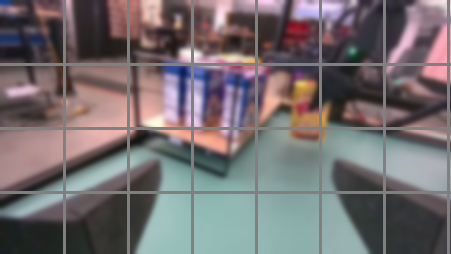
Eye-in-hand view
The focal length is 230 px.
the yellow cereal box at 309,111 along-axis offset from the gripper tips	35 centimetres
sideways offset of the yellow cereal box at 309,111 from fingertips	right 15 centimetres
